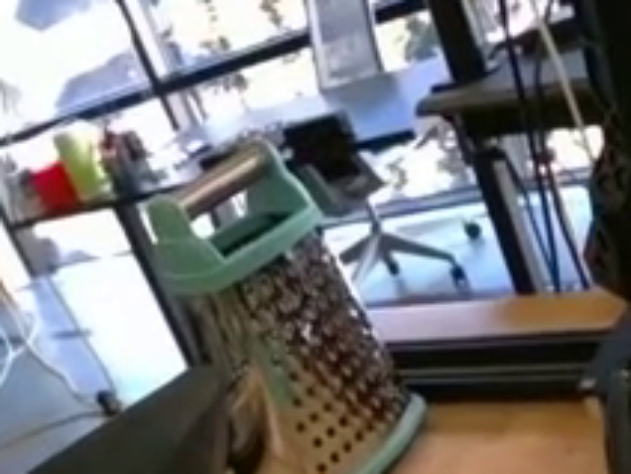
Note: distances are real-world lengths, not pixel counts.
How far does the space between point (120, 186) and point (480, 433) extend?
2249mm

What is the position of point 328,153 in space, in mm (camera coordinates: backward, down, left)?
(-2272, -195, -32)

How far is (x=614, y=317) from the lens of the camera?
2.644 ft

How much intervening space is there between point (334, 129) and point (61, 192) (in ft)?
3.38

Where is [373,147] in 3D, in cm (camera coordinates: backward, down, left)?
(-215.1, -19.8, -13.0)

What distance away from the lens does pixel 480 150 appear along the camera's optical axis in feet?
3.96

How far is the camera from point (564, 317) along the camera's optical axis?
844 mm

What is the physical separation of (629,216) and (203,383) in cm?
54.5

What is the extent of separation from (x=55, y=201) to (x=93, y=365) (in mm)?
1264

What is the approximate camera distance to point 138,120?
4717 millimetres

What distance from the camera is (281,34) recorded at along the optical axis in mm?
4165

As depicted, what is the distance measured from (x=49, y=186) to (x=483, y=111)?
6.795ft

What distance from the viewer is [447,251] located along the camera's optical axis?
348.5 cm

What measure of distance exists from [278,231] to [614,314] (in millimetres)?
318

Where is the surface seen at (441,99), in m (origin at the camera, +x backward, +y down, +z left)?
(-1.196, -0.169, -0.157)

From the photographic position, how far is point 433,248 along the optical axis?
3.45m

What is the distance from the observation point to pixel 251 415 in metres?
0.70

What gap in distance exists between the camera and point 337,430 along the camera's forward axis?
69.8 centimetres
